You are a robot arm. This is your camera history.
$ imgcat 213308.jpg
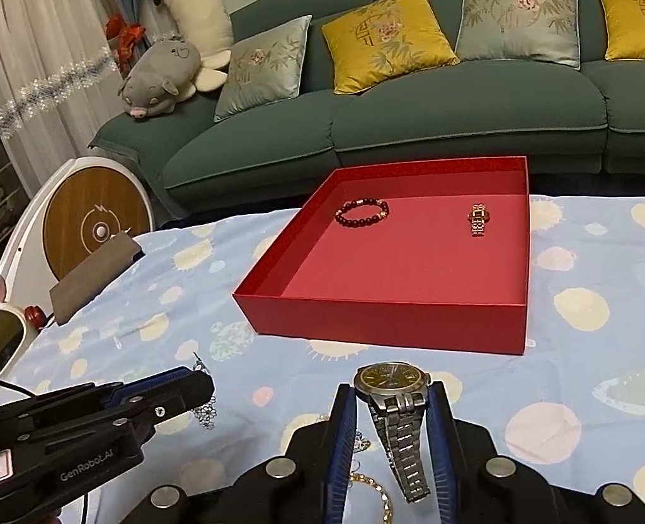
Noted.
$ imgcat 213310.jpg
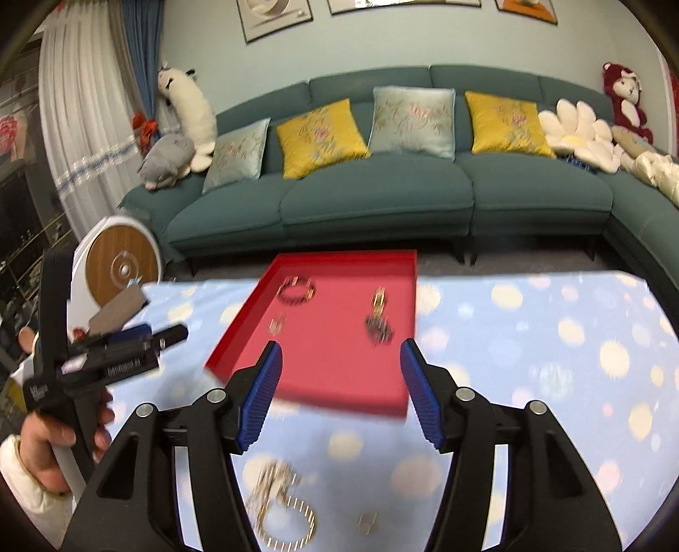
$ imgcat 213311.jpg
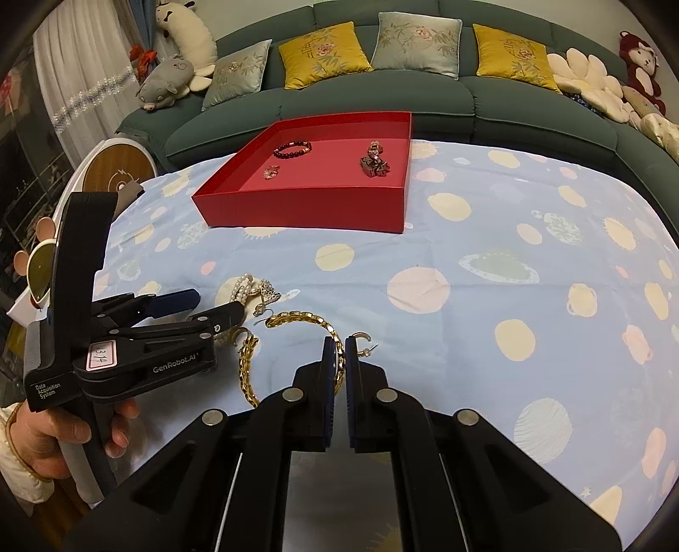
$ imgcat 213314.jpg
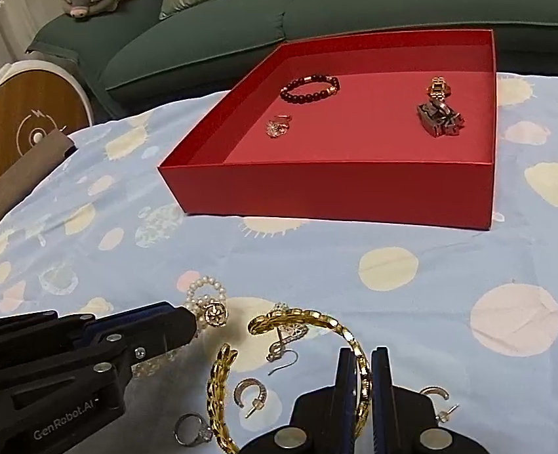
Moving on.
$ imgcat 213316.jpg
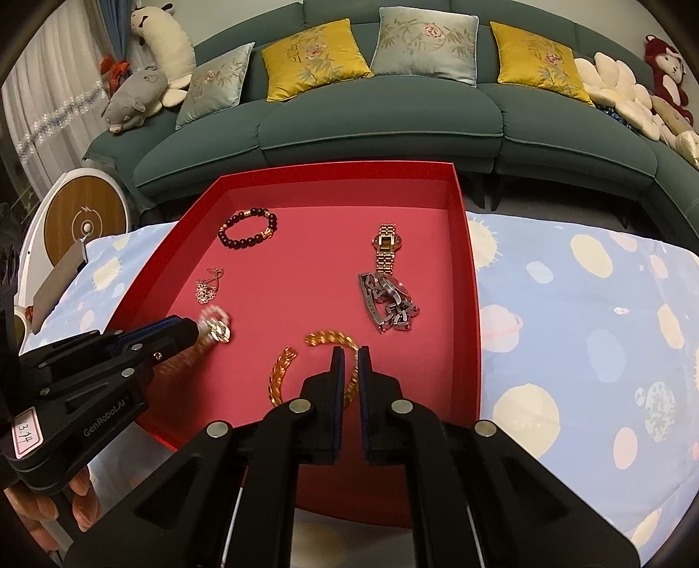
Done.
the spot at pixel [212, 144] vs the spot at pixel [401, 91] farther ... The spot at pixel [212, 144].
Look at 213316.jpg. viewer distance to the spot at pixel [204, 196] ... 9.3 inches.
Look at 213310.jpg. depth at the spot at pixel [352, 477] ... 7.7 inches.
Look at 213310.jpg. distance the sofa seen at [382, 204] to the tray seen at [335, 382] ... 27.0 inches.
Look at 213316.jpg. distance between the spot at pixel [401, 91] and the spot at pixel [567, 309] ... 29.8 inches.
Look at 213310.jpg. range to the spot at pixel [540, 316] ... 11.3 inches.
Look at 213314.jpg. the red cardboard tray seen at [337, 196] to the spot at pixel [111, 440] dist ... 8.2 inches.
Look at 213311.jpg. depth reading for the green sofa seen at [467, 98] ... 26.1 inches.
